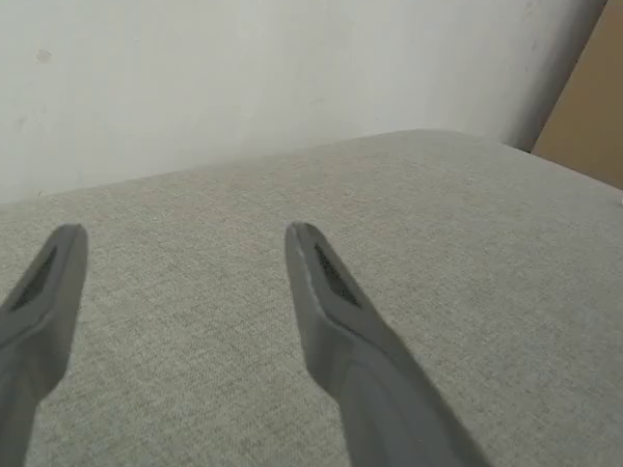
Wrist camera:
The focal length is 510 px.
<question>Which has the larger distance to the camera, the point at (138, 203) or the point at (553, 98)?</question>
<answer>The point at (553, 98).</answer>
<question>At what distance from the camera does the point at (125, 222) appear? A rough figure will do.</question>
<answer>25 centimeters.</answer>
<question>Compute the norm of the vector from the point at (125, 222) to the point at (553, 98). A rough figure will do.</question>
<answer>106 centimeters.</answer>
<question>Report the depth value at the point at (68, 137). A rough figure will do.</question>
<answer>37 centimeters.</answer>
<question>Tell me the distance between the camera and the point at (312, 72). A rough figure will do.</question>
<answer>55 centimeters.</answer>
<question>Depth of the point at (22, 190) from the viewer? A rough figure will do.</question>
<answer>37 centimeters.</answer>
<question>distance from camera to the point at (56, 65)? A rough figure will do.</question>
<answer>33 centimeters.</answer>
